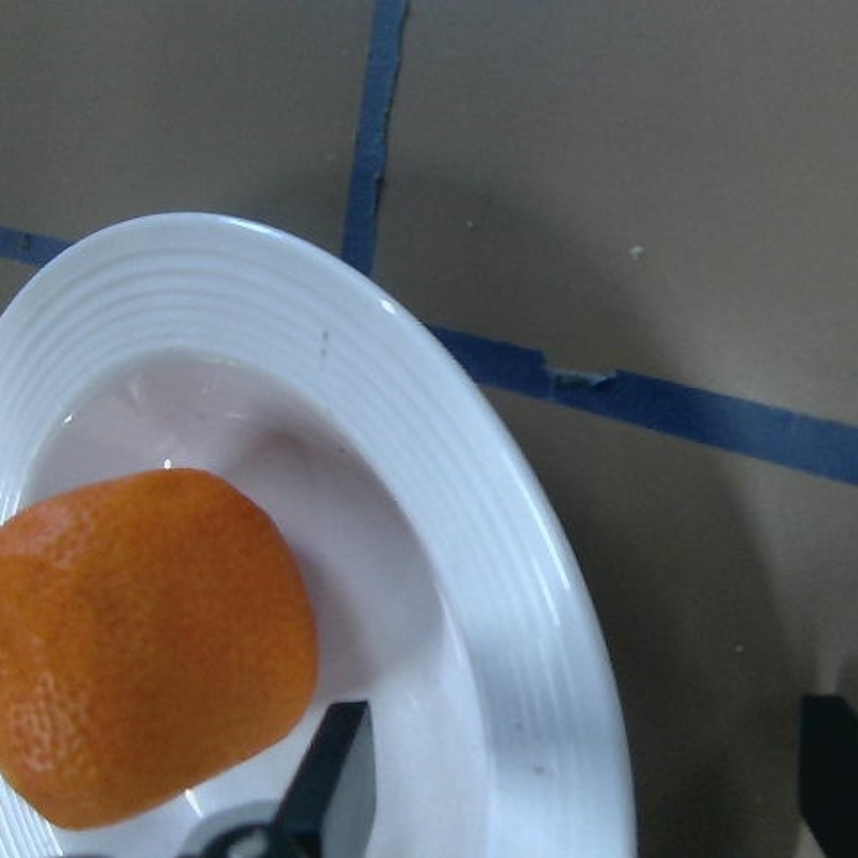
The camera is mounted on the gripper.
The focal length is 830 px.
### I need the approach-axis distance from the fingertips to the plate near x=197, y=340.
~29 mm

### offset fingertips→the orange, gripper frame, all three axes
85 mm to the left, 21 mm up and 1 mm back

### Relative to the gripper's current aim, how far over and up or down is the plate?
82 mm to the left and 74 mm up

